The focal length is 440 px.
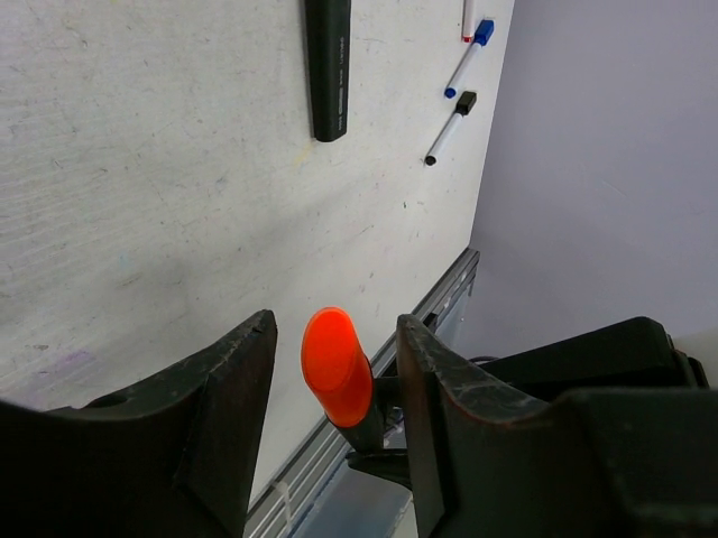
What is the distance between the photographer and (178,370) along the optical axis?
0.308ft

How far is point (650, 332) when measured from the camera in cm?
16.2

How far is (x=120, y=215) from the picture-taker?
16.0 cm

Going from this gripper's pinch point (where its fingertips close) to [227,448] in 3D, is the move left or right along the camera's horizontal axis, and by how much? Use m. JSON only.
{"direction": "left", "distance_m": 0.022}

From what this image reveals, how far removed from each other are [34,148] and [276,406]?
223mm

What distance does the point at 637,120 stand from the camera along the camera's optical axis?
21.45 inches

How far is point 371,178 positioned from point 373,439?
0.21 metres

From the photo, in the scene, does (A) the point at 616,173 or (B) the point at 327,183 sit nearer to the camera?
(B) the point at 327,183

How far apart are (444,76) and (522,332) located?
0.51m

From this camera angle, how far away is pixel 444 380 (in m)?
0.09

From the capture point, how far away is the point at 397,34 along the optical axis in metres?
0.30

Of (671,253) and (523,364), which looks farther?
(671,253)

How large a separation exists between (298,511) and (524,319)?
509 millimetres

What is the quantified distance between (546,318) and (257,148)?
0.65m

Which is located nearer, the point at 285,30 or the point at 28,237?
the point at 28,237

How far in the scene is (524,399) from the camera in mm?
77

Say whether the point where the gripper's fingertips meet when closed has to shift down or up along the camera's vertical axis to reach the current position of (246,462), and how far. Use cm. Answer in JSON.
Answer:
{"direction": "down", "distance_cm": 3.1}

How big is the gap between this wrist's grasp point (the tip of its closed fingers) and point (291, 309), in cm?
14.0

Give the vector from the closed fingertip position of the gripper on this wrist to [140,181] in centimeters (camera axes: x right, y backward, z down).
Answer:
(-7.3, -1.4, -5.1)

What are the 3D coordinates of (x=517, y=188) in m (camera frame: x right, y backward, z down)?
(0.250, -0.656, -0.126)

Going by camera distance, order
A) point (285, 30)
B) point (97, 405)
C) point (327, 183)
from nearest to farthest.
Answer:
point (97, 405) → point (285, 30) → point (327, 183)

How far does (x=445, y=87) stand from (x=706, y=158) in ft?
1.20

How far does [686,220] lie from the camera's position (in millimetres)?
567

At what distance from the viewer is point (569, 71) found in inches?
21.89

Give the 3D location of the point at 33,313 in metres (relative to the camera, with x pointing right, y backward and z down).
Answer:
(-0.104, -0.143, 0.013)

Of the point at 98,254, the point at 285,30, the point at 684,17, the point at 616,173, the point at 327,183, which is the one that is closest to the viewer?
the point at 98,254

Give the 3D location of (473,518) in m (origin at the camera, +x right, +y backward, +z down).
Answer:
(0.018, -0.065, 0.036)
